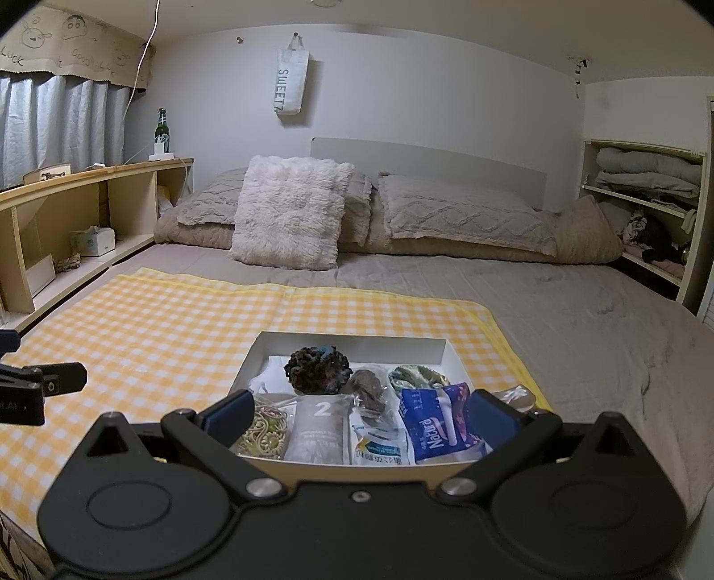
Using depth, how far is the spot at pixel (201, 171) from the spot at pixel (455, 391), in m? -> About 1.482 meters, straight-line.
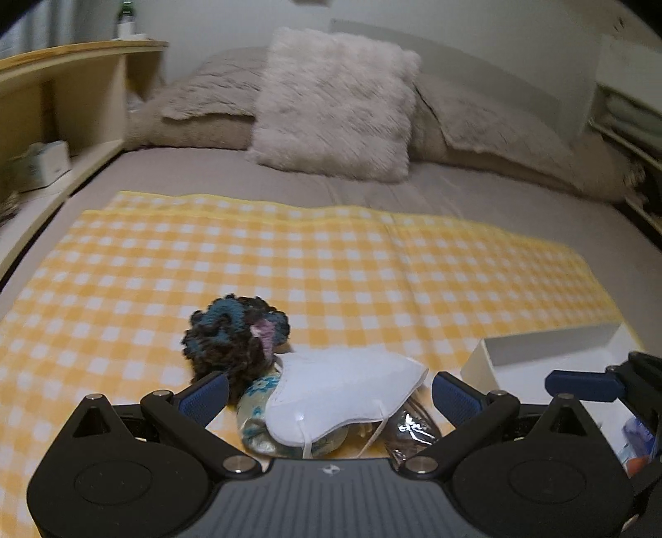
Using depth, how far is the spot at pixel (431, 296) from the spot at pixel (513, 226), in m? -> About 0.376 meters, straight-line.
